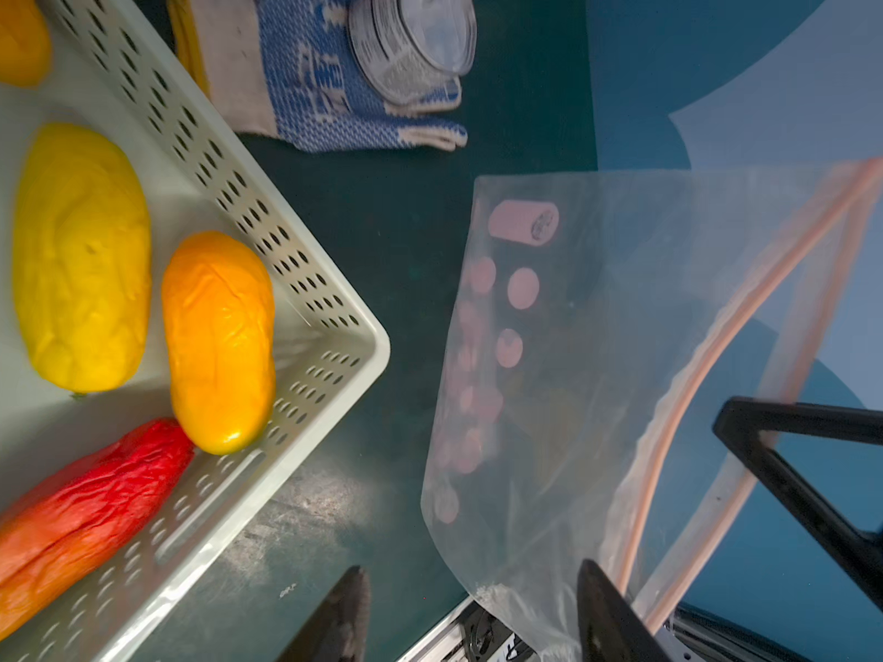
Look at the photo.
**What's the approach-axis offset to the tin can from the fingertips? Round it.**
24 cm

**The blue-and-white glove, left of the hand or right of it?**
left

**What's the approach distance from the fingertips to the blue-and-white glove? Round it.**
25 cm

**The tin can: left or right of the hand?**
left

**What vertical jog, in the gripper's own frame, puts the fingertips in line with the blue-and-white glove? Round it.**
13 cm up

